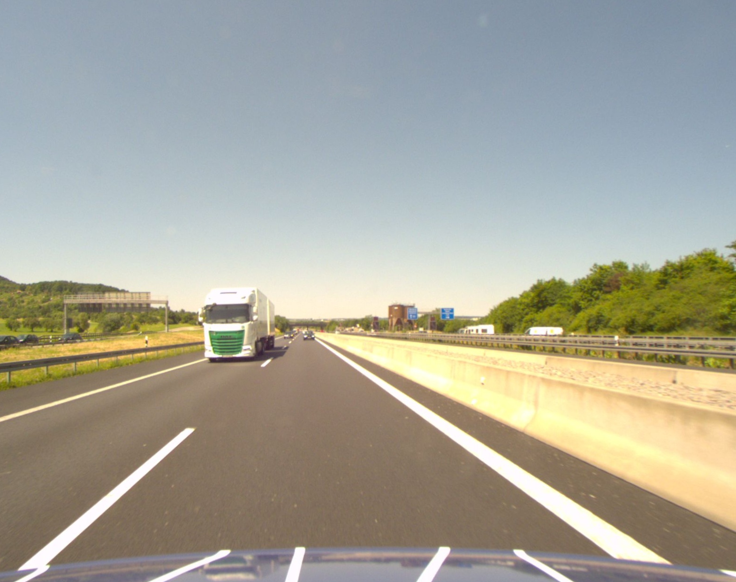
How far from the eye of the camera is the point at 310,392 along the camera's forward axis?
35.7ft

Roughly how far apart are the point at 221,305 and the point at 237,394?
11.0 metres

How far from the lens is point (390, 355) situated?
16.1 metres

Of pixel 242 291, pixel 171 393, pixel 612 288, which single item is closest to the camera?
pixel 171 393

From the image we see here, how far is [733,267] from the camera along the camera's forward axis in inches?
2127

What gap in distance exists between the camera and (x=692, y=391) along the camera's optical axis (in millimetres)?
7060

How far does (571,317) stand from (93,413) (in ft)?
279

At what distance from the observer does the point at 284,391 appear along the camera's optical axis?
1102 centimetres

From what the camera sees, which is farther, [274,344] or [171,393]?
[274,344]

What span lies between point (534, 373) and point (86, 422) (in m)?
9.27

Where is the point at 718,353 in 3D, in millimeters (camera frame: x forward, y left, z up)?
(21665, -15166, -2940)

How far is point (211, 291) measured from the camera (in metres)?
22.9

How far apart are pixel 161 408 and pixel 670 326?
60149 mm

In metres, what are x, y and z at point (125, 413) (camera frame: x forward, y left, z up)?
(8.12, 5.18, -2.57)

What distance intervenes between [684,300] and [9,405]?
6406cm

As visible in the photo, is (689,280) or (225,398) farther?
(689,280)

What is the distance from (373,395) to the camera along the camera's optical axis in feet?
33.3

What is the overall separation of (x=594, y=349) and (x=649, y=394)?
2496 centimetres

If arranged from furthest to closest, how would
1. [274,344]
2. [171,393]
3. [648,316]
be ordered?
[648,316] → [274,344] → [171,393]

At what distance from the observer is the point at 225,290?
23148 millimetres

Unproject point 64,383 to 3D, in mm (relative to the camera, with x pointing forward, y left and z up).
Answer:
(13164, 10703, -3192)

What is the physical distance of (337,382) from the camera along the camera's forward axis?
12.7 meters

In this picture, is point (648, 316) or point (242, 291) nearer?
point (242, 291)
